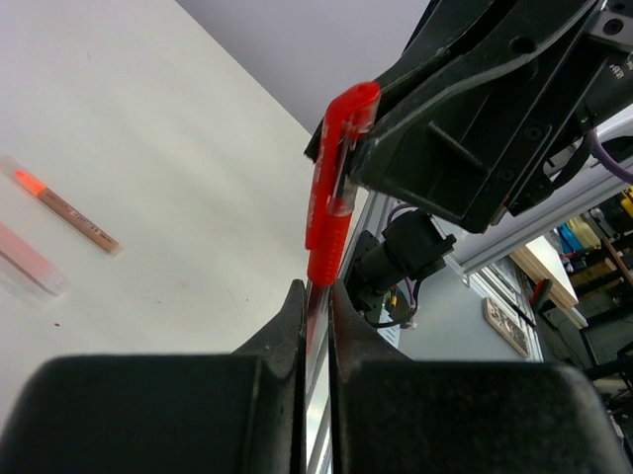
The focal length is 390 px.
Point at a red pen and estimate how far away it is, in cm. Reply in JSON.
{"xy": [350, 114], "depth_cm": 9.4}
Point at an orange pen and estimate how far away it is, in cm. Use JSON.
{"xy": [10, 167], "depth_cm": 33.0}
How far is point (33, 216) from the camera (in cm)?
32.0
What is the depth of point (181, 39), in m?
0.627
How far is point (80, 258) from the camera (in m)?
0.329
